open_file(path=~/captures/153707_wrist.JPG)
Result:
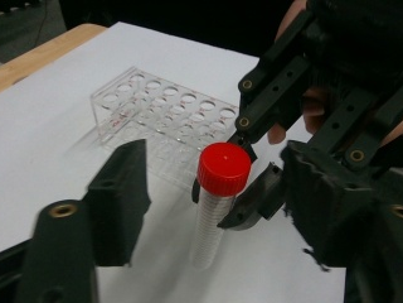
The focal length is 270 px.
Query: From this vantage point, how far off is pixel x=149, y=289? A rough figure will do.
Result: ~23 centimeters
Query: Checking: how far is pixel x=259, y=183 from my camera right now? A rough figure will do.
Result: ~13 centimeters
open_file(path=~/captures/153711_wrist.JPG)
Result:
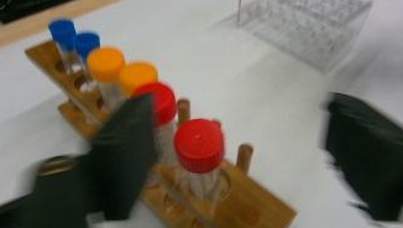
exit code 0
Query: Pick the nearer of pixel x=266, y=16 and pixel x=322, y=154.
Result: pixel x=322, y=154
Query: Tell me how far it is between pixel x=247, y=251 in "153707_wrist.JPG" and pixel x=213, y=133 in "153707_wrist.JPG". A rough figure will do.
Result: ~12 centimeters
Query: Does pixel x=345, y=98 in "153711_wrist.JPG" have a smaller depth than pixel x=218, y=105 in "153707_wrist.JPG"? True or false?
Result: true
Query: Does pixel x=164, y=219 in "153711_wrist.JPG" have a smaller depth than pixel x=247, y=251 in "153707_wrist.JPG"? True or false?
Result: true
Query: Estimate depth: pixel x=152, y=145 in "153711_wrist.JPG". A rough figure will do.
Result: ~9 centimeters
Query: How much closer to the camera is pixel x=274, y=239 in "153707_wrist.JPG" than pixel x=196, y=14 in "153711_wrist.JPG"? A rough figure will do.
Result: 16 centimeters
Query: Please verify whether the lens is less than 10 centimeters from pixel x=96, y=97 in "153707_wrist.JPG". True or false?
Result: false
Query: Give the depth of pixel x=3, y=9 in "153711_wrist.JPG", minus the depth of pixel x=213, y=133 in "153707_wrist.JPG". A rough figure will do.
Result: 136 centimeters
